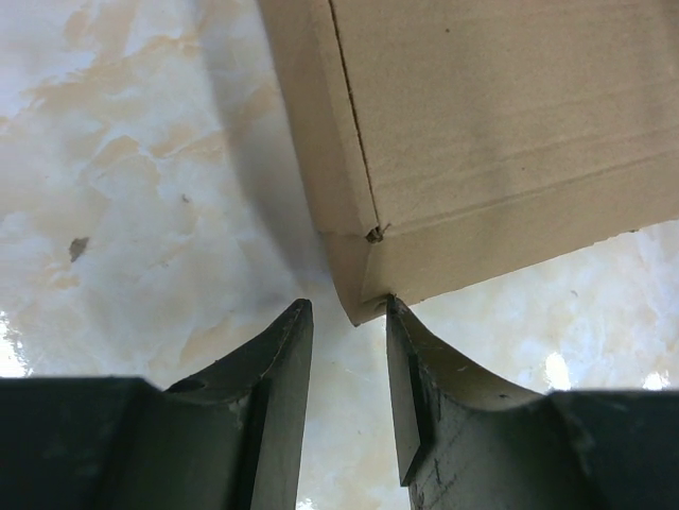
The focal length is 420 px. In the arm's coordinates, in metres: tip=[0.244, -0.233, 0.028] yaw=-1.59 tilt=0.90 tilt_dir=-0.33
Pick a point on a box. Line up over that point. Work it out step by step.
Box: at (480, 138)
Where the gripper would land: (347, 309)
Error right in the image ~ 0.028 m
Error up in the image ~ 0.054 m
Image right, in the arm's axes = (cos(yaw), sin(yaw)) = (cos(-1.59), sin(-1.59)) = (-0.019, -1.000)
Image up, in the arm's axes = (-sin(yaw), cos(yaw)) = (1.000, -0.019)
Move = error right * image right + error up * image up = 0.028 * (-0.019, -1.000) + 0.054 * (1.000, -0.019) = (0.053, -0.029) m
Target = tip + move = (0.244, -0.233) + (0.053, -0.029) = (0.297, -0.262) m
Length of the move = sqrt(0.053**2 + (-0.029)**2) = 0.060 m
Lined up to begin with (within 0.02 m)? 0.060 >= 0.02, so no
